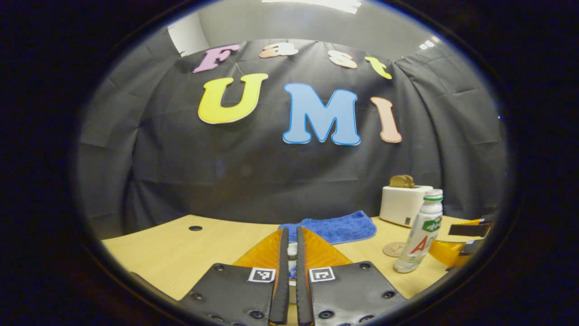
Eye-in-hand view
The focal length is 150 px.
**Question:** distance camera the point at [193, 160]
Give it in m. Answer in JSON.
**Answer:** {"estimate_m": 0.53}

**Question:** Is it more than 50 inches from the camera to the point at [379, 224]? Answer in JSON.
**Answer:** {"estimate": false}

